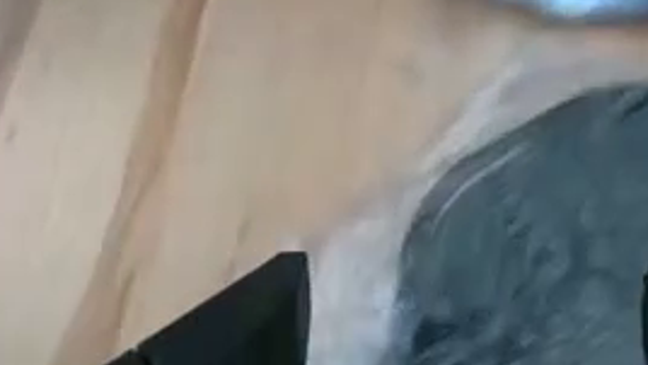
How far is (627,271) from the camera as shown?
140 millimetres

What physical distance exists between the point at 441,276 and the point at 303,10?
0.085m

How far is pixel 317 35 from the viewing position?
19.5 centimetres

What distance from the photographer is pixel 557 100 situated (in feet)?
0.571

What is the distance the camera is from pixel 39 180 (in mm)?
197

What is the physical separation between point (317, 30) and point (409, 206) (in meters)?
0.053

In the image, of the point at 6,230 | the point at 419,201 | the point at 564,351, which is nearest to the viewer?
the point at 564,351

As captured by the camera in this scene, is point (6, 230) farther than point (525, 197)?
Yes

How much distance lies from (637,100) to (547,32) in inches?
1.26

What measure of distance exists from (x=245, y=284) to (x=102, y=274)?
0.098 meters

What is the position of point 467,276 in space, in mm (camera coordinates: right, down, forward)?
(27, 17, 144)

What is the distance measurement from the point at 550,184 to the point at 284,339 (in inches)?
3.10

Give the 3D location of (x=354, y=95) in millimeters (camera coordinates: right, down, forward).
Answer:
(8, -21, 186)

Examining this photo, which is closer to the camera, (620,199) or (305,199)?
(620,199)

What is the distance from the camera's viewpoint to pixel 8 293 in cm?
18.8

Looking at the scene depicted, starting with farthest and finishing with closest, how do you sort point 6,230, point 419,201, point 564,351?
point 6,230, point 419,201, point 564,351

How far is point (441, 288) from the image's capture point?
0.476 ft

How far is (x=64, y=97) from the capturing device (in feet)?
0.670

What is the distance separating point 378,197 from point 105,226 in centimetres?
6.5

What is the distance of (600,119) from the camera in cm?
15.7

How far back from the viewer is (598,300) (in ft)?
0.452

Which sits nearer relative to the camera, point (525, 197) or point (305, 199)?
point (525, 197)

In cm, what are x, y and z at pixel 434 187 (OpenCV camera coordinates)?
(2.3, 0.1, 16.2)
